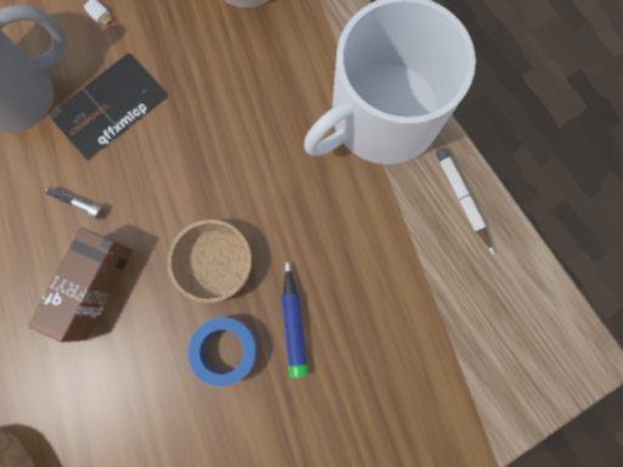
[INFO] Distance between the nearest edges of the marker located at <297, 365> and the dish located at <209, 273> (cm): 2.6 centimeters
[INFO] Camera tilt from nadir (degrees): 10°
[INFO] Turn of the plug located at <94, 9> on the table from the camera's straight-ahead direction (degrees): 48°
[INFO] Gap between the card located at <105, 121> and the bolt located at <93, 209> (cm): 3.1 centimeters
